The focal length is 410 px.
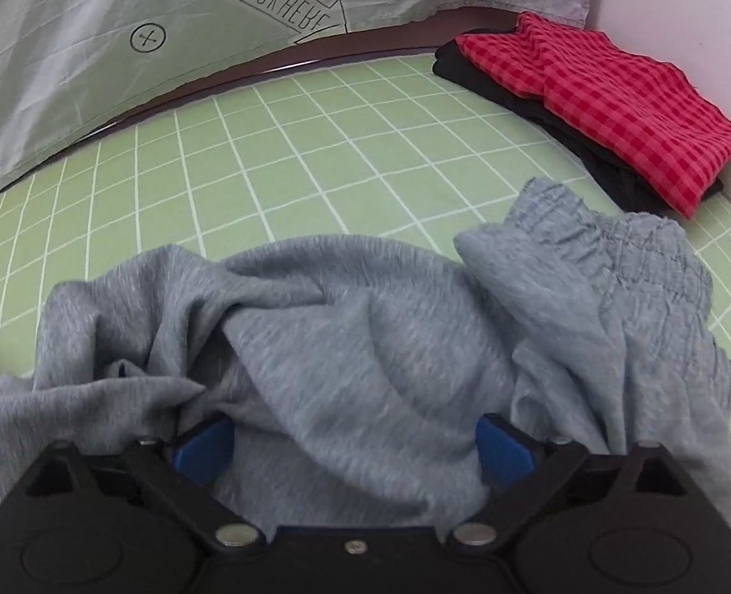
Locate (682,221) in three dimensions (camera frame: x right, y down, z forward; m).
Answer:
(0.260, -0.067, 0.256)

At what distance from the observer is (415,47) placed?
411 mm

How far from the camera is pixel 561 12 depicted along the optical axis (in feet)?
1.192

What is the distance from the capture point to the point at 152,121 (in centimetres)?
32.7

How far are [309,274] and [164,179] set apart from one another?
7.25 inches

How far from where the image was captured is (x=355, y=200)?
0.824ft

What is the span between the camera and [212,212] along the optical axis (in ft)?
0.806

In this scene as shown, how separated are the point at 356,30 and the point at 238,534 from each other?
43.1 centimetres

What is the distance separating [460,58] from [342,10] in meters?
0.126

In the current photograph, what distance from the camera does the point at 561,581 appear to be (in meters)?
0.043

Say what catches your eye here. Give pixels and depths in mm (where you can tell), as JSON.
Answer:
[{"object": "red checked cloth", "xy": [618, 98], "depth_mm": 241}, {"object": "elastic waistband", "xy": [638, 256]}, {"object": "sheet", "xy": [78, 38], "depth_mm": 228}]

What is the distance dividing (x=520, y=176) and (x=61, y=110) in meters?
0.398

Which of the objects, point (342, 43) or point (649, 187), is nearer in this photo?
point (649, 187)

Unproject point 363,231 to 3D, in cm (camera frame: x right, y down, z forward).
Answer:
(-0.1, -3.8, 23.4)

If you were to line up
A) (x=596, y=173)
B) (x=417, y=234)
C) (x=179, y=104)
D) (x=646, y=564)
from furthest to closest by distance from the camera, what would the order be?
(x=179, y=104), (x=596, y=173), (x=417, y=234), (x=646, y=564)

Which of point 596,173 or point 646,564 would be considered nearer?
point 646,564

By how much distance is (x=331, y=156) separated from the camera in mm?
278

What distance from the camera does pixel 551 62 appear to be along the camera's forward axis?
0.875ft
